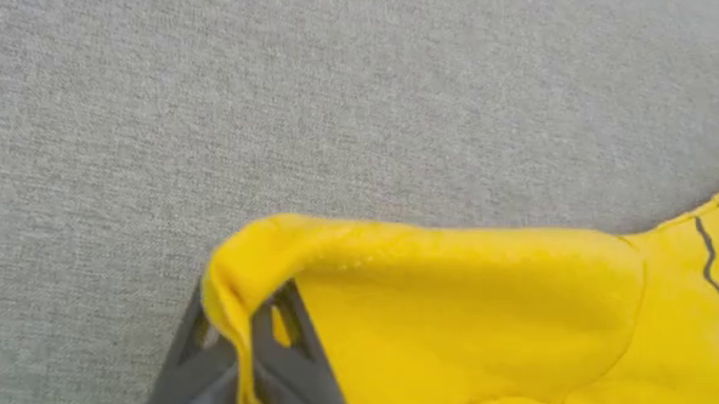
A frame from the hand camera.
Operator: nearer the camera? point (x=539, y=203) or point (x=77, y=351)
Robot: point (x=77, y=351)
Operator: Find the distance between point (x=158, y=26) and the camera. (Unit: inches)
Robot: 7.5 inches
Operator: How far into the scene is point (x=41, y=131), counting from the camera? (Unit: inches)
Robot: 6.1 inches
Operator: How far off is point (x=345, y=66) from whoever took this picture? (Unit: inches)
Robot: 8.8 inches
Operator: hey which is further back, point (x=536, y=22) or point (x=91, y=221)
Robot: point (x=536, y=22)
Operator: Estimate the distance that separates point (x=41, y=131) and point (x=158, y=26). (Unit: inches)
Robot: 2.2 inches
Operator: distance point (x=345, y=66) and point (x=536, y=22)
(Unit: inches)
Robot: 4.7 inches
